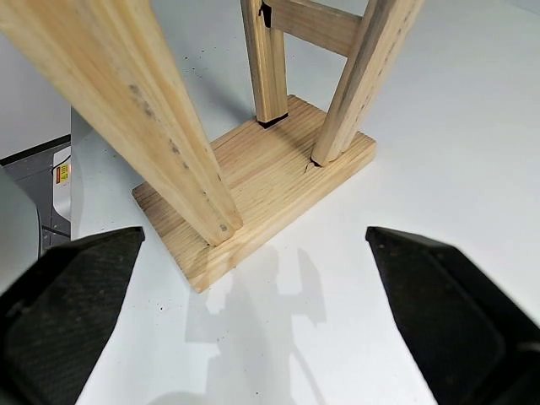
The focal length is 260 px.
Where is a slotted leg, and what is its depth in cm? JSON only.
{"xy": [102, 51], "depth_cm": 8.8}
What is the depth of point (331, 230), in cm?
24.2
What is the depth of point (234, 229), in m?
0.22
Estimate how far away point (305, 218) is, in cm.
25.3
